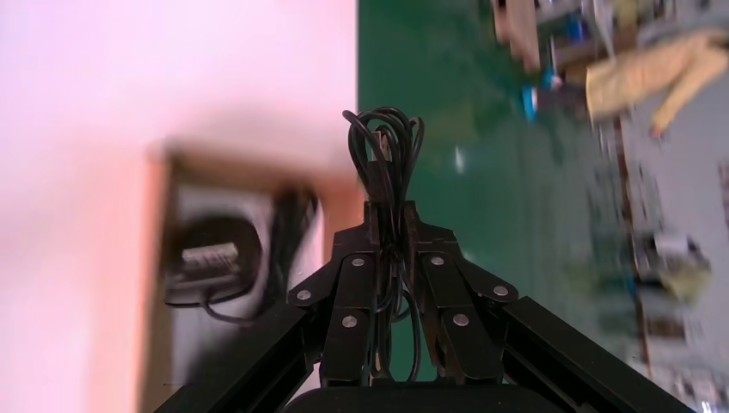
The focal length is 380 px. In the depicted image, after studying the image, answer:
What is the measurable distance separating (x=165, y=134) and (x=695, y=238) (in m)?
5.01

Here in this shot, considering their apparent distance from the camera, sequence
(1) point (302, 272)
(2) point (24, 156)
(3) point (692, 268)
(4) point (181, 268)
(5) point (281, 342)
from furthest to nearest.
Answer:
(3) point (692, 268) > (1) point (302, 272) > (4) point (181, 268) > (2) point (24, 156) > (5) point (281, 342)

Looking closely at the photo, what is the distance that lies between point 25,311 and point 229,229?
154 mm

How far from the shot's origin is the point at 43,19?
0.849 feet

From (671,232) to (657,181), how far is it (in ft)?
1.88

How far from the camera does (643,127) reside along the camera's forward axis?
4.25m

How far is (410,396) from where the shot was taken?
2.59 inches

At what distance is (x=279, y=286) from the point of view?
0.39 meters

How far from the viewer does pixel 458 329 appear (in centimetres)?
8.6

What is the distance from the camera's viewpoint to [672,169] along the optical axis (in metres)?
4.04

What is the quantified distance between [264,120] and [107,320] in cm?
23.1

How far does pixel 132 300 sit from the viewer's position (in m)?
0.29

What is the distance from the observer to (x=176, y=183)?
1.059 ft

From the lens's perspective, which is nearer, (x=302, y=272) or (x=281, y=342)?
(x=281, y=342)

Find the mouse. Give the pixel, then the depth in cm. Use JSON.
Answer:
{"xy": [211, 258], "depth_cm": 34.1}

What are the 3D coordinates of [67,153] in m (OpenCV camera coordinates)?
(-0.213, -0.041, 0.264)

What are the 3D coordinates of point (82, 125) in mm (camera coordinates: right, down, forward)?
(-209, -63, 272)

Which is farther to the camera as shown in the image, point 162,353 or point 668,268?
point 668,268

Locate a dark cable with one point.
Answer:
(291, 224)
